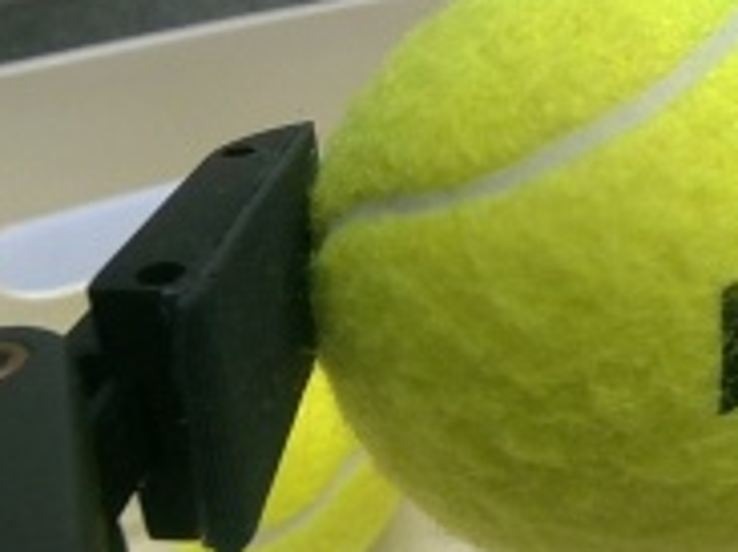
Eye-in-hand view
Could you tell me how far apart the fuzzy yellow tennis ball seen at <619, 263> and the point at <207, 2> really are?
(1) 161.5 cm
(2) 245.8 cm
1
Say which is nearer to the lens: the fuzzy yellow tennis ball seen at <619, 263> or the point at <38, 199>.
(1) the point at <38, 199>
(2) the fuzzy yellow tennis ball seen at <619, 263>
2
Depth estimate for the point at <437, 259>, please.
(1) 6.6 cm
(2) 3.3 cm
1
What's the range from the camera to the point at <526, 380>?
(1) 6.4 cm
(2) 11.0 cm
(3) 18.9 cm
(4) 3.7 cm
1
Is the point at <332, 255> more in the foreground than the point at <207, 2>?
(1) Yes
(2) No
1
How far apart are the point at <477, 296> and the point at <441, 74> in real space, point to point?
1.9 cm
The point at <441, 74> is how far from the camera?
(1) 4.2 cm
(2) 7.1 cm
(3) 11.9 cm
2
